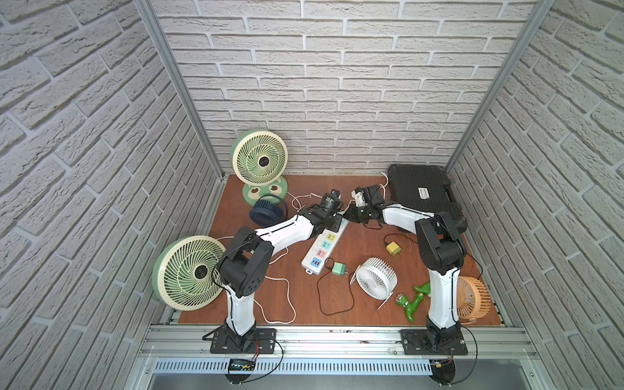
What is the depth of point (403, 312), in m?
0.814
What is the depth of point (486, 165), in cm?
95.5
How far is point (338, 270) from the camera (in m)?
0.884
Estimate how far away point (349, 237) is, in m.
1.013
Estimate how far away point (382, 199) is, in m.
0.845
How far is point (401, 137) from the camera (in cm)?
109.5
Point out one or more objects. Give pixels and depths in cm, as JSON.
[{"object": "green fan at back", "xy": [259, 156], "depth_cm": 93.0}, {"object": "white desk fan", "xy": [376, 278], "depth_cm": 76.7}]
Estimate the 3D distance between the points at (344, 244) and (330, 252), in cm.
8.6
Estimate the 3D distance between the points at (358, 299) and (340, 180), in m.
0.591
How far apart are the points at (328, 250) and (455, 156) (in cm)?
77.1
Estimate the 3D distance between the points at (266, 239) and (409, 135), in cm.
86.4
